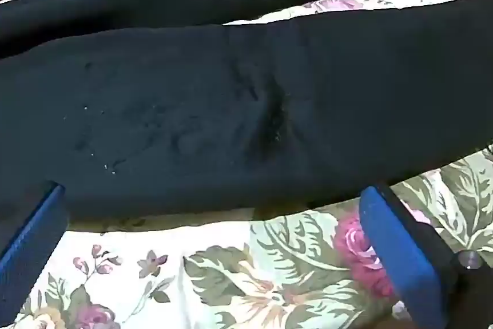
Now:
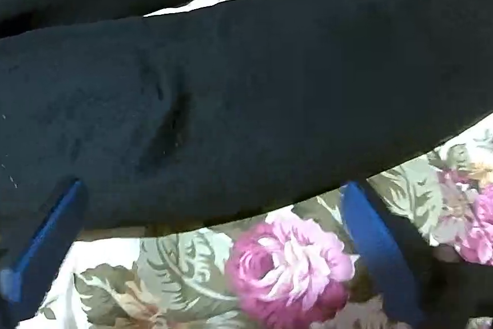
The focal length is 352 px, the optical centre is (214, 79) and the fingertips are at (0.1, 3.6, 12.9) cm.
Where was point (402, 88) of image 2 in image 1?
[461, 95]
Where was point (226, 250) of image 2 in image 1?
[332, 228]
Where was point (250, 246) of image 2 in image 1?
[354, 224]
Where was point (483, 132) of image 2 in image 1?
out of view
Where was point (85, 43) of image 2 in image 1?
[167, 47]
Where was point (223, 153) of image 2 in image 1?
[320, 147]
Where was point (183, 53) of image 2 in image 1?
[269, 60]
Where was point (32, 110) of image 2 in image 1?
[119, 105]
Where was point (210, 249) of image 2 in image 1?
[317, 227]
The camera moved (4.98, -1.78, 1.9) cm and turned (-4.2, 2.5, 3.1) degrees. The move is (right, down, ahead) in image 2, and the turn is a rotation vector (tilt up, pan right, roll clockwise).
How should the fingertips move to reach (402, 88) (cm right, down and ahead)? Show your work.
Match in image 1: (461, 95)
Lens distortion: too large to triangulate
Estimated depth ≈ 18.8 cm
Right of the camera ≈ 11.2 cm
Down from the camera ≈ 0.5 cm
From the fingertips = (right, down, depth) - fingertips = (11.2, 0.5, 18.8) - (0.1, 3.6, 12.9) = (11.1, -3.1, 5.9) cm
Between the fingers? no
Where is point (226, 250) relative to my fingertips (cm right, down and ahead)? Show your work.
Match in image 1: (332, 228)
Lens distortion: too large to triangulate
Estimated depth ≈ 14.4 cm
Right of the camera ≈ 0.5 cm
Down from the camera ≈ 7.7 cm
From the fingertips = (right, down, depth) - fingertips = (0.5, 7.7, 14.4) - (0.1, 3.6, 12.9) = (0.4, 4.1, 1.5) cm
Between the fingers? no
